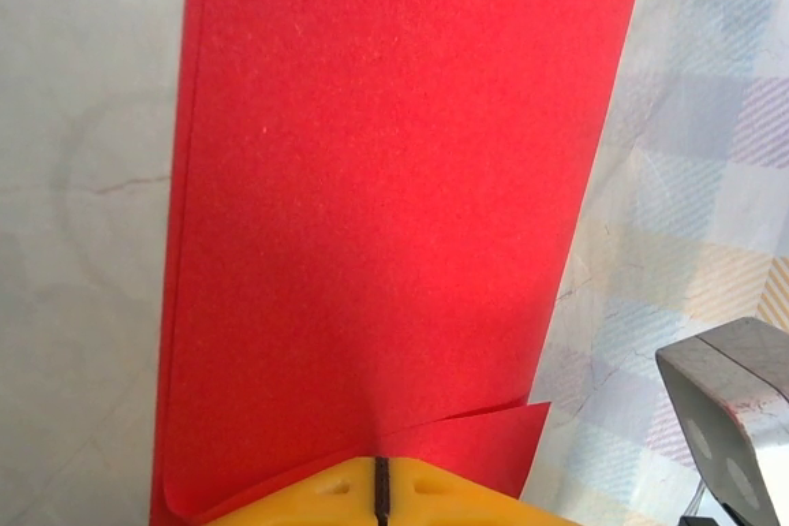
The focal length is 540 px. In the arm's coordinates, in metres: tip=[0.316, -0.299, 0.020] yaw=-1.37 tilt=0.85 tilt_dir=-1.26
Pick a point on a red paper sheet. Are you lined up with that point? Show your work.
Red paper sheet: pixel (392, 115)
Spot straight below the gripper: (370, 480)
Error right in the picture ≈ 0.003 m
Error up in the picture ≈ 0.062 m
Picture right, in the arm's axes = (cos(yaw), sin(yaw)) = (cos(-1.37), sin(-1.37)) = (0.199, -0.980)
Picture up, in the arm's axes = (-sin(yaw), cos(yaw)) = (0.980, 0.199)
Move = error right * picture right + error up * picture up = 0.003 * (0.199, -0.980) + 0.062 * (0.980, 0.199) = (0.061, 0.009) m
Goal = tip + move = (0.316, -0.299) + (0.061, 0.009) = (0.377, -0.290) m
Distance to move = sqrt(0.061^2 + 0.009^2) = 0.062 m
Lined up (within 0.02 m)? 0.062 >= 0.02, so no
